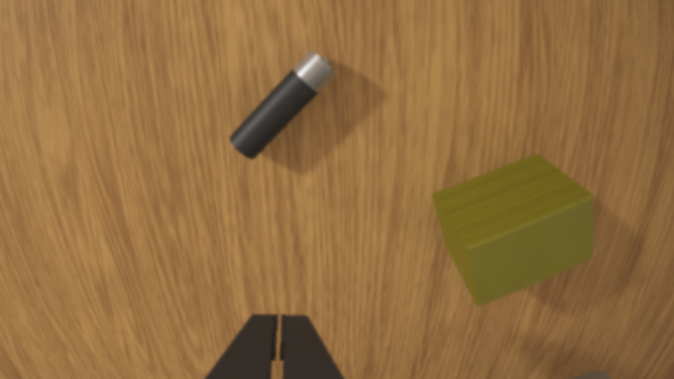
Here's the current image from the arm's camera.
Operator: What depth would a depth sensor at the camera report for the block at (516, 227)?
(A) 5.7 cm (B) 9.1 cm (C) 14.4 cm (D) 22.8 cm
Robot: (C) 14.4 cm
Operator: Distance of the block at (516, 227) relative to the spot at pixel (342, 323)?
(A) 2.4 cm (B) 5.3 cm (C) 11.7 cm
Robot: (C) 11.7 cm
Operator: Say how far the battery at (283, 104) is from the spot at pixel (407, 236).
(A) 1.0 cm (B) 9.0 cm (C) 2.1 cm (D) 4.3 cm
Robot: (B) 9.0 cm
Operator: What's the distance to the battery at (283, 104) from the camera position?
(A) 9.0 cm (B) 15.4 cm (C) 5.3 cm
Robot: (B) 15.4 cm
